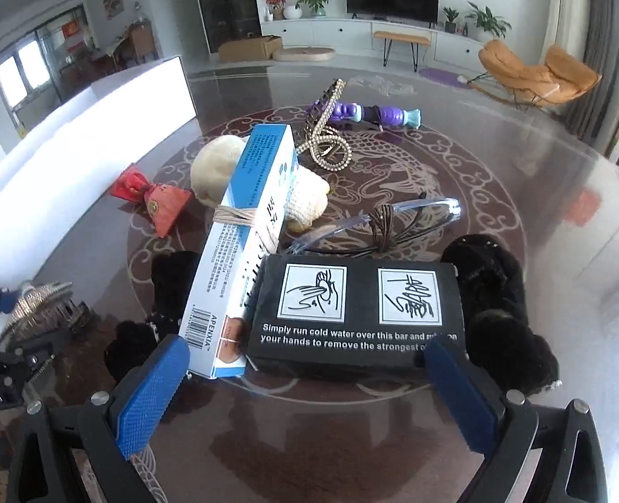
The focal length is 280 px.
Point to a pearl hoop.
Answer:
(328, 140)

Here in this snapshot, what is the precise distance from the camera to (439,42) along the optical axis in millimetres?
1747

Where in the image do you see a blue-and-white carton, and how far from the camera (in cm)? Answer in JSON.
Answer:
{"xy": [247, 239], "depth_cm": 12.8}

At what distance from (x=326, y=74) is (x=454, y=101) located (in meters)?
0.219

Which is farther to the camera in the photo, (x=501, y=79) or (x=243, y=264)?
(x=501, y=79)

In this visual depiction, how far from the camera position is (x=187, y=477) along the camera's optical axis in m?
0.099

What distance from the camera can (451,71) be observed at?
1910 millimetres

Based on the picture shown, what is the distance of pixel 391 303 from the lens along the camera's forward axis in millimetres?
120

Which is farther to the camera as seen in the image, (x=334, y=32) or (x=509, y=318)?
(x=334, y=32)

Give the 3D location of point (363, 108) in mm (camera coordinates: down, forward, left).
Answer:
(-150, 259, -57)

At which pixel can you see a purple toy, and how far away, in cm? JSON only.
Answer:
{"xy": [364, 113], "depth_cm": 26.0}

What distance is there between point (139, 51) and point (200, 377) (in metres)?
4.632

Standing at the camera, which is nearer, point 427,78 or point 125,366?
point 125,366

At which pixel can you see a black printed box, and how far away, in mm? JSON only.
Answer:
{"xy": [355, 311], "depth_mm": 119}

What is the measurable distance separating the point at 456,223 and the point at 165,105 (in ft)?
1.149

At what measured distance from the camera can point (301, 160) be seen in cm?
24.7

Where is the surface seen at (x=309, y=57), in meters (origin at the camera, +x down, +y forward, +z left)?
(-1.796, 2.106, -0.004)

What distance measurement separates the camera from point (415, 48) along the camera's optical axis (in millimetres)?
1868

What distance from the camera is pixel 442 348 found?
0.091 metres

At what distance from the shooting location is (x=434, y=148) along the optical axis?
0.828 feet

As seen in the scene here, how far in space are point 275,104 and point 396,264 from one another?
301mm
